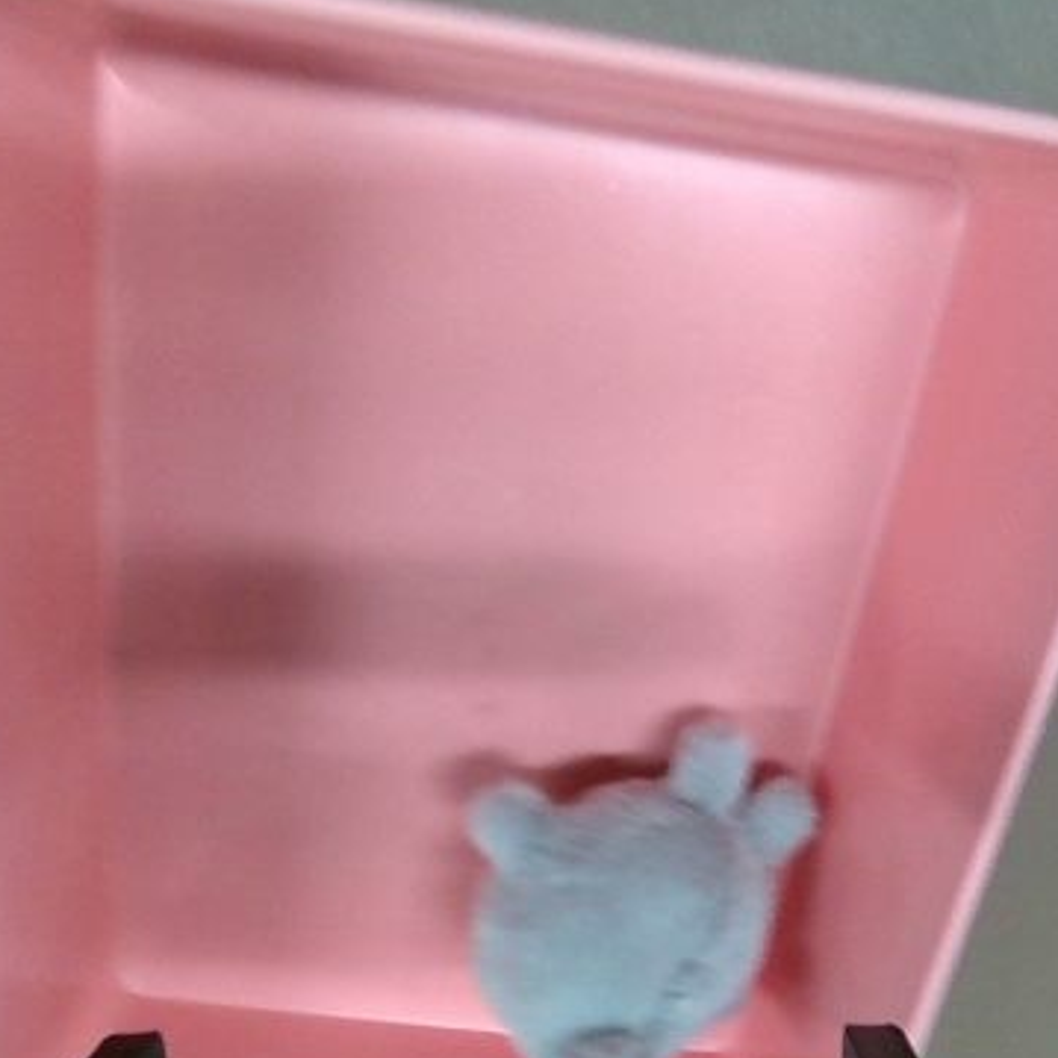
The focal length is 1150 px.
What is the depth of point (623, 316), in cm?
29.6
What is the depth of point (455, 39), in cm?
18.4
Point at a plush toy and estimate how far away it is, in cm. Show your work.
Position in the image: (623, 923)
Edges: (518, 1048), (721, 719)
Size in pixels = √((721 - 518)² + (1048 - 719)²) = 387 px
True size ≈ 10.9 cm
Distance = focal length × true size / size in pixels = 1150 × 10.9 / 387 = 32.4 cm
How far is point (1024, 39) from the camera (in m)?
0.27
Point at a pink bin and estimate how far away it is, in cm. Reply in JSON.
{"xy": [381, 399], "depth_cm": 30.4}
